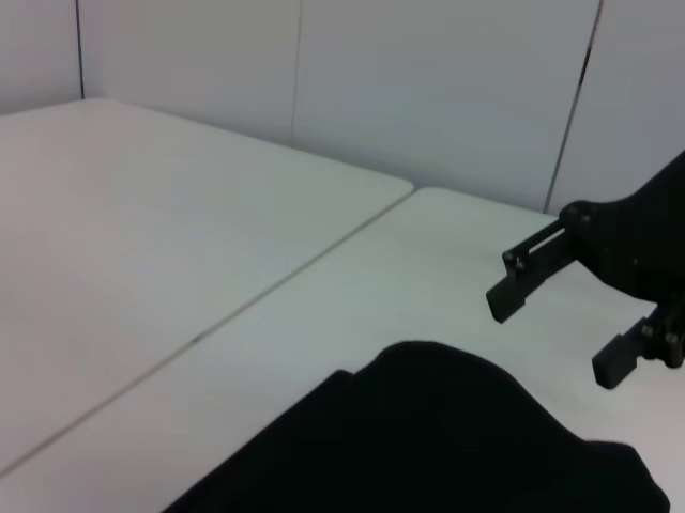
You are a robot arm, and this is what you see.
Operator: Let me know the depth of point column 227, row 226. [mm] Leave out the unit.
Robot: 681
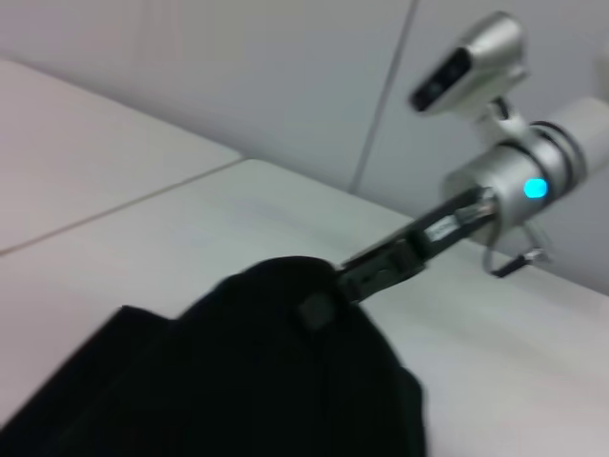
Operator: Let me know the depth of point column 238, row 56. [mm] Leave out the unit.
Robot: 849
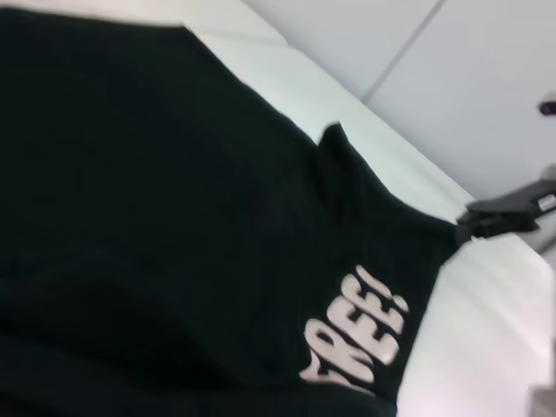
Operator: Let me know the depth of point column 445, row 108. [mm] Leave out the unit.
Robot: 885
